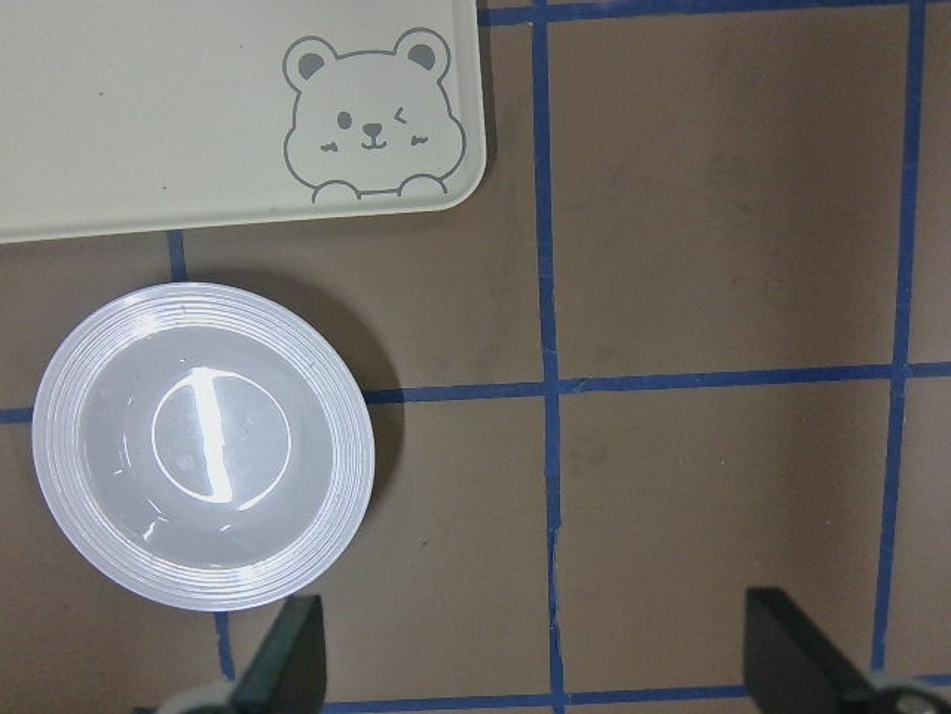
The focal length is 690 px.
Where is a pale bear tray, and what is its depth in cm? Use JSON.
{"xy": [173, 112], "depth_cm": 43.5}
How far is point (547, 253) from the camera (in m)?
0.45
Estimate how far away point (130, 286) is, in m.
0.46
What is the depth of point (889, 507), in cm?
48.7
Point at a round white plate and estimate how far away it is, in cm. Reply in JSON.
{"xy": [202, 435], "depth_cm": 47.3}
